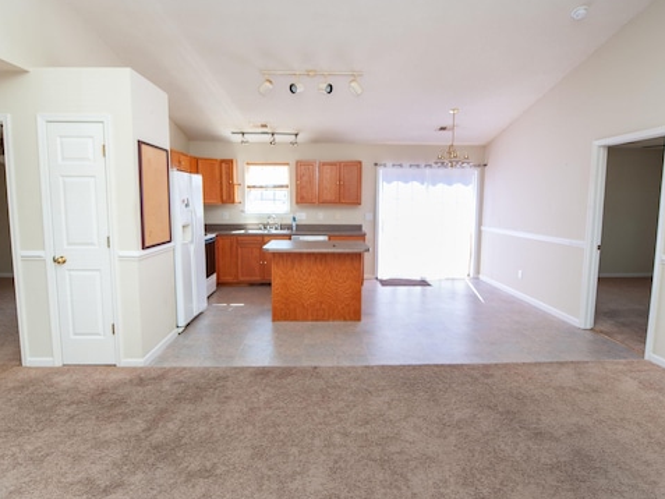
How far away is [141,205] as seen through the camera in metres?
2.88

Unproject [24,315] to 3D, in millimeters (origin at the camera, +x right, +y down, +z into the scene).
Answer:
(-2675, 563, 2918)

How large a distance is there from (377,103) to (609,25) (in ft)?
8.40

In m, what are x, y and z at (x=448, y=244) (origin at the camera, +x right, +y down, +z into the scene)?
(2.26, -0.12, 6.49)

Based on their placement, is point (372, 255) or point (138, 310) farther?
point (372, 255)

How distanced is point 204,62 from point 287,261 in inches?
98.2

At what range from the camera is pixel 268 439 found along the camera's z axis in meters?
2.11

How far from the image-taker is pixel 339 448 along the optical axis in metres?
2.04

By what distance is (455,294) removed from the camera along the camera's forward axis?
538 centimetres

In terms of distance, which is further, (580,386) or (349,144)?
(349,144)

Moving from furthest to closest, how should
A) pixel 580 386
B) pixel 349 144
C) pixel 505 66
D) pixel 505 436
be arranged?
pixel 349 144 → pixel 505 66 → pixel 580 386 → pixel 505 436

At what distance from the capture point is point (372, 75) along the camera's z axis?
3948 mm

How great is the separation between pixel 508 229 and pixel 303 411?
15.1 ft

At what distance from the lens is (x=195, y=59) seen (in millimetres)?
3643

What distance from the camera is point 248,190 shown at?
625 cm

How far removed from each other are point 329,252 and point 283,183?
275 centimetres

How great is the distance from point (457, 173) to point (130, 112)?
543cm

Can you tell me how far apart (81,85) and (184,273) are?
204cm

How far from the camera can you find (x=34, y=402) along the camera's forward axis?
2.47 m

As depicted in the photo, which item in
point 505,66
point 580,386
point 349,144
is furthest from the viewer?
point 349,144

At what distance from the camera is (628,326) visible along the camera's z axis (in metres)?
3.97

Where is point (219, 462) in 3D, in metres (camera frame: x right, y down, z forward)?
(-0.64, 1.19, 1.94)
